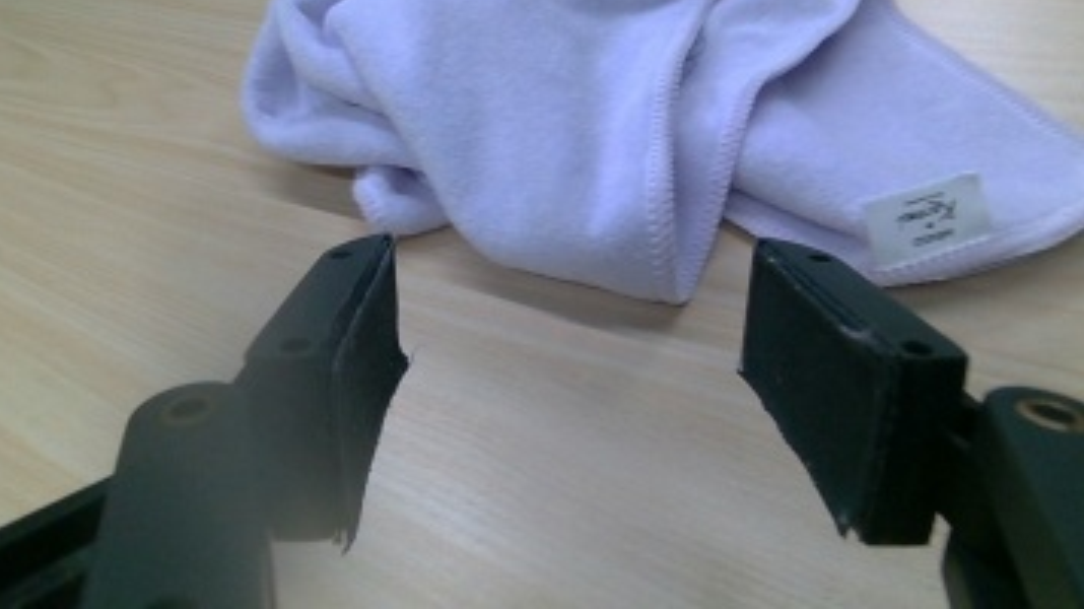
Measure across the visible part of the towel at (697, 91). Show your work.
Real span: about 25.6 cm
Edges: (245, 91), (1015, 91)
Span in the image = 1015 - 245 = 770 px
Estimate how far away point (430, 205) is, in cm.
21.7
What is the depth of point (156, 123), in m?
0.288
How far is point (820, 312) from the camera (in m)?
0.080
